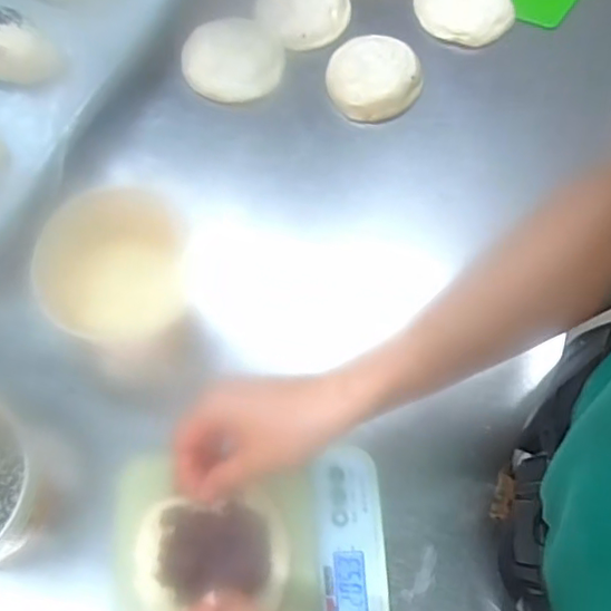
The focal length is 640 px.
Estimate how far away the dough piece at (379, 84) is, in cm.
61.3
